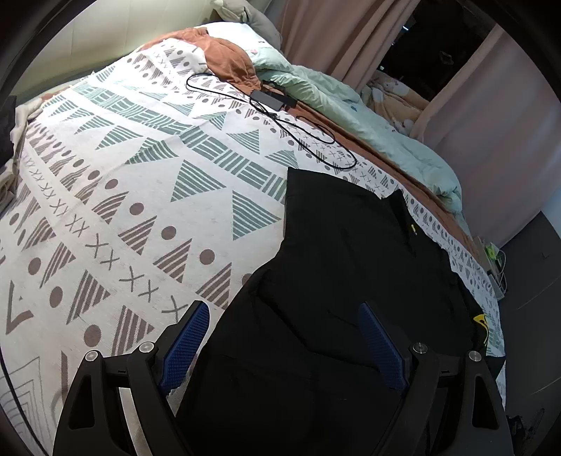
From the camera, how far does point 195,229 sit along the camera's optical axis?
0.675ft

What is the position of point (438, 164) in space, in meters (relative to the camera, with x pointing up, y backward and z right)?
(0.348, -0.871, 0.820)

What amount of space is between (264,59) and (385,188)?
0.61 meters

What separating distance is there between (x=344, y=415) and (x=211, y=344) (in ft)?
0.41

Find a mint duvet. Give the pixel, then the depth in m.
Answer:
(350,105), 0.918 m

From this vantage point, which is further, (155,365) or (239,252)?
(239,252)

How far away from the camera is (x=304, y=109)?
624 millimetres

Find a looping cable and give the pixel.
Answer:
(281, 121)

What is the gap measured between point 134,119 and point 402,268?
1.625ft

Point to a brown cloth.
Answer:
(228, 59)

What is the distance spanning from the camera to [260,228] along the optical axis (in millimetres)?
246

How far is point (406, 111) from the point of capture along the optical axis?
99.8cm

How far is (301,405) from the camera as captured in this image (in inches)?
4.71

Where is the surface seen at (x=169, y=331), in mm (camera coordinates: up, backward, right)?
(-45, -79, -50)

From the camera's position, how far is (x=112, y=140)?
0.22 metres

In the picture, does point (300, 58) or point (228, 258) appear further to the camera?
point (300, 58)

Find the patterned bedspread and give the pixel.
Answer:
(140,175)

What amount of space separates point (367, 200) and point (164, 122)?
38.4 centimetres

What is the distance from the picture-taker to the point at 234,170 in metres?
0.29

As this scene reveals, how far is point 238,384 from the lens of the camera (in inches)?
4.49

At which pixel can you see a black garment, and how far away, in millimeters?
(350, 245), 253 millimeters

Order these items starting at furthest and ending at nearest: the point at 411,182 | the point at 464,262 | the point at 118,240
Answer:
the point at 411,182 → the point at 464,262 → the point at 118,240
